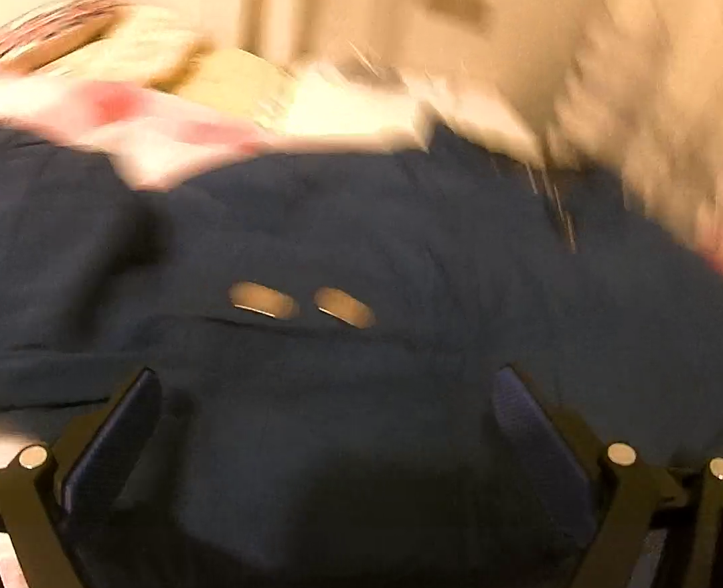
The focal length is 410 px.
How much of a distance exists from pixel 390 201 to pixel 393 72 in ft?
2.538

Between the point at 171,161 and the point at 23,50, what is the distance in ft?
1.776

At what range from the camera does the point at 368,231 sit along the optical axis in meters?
0.213

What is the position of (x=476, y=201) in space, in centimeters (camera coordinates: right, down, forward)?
(7.3, -5.7, 25.0)

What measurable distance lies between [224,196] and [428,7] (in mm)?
884

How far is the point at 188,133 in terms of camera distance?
0.270 meters

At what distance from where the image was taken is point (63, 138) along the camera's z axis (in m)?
0.210

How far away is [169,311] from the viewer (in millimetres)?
152

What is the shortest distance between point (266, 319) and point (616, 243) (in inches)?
9.88

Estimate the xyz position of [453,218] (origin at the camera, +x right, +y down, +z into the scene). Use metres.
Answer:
(0.054, -0.043, 0.235)

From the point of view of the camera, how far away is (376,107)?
2.360 feet

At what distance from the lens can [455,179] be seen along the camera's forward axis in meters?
0.258

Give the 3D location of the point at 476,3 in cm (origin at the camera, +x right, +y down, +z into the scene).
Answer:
(29.2, -68.1, 78.3)

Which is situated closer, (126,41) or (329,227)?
(329,227)

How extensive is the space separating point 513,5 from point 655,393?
984mm

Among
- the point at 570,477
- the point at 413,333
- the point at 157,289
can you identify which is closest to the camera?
the point at 570,477

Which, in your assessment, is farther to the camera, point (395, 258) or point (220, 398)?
point (395, 258)

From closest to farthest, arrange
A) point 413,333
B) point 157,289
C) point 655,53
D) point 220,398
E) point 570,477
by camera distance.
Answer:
1. point 570,477
2. point 220,398
3. point 157,289
4. point 413,333
5. point 655,53

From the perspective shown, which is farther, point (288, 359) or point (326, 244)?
point (326, 244)

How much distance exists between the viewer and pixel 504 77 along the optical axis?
3.053 feet

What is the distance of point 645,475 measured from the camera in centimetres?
6.1

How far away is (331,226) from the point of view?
0.687 ft

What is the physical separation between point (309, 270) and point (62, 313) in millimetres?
110
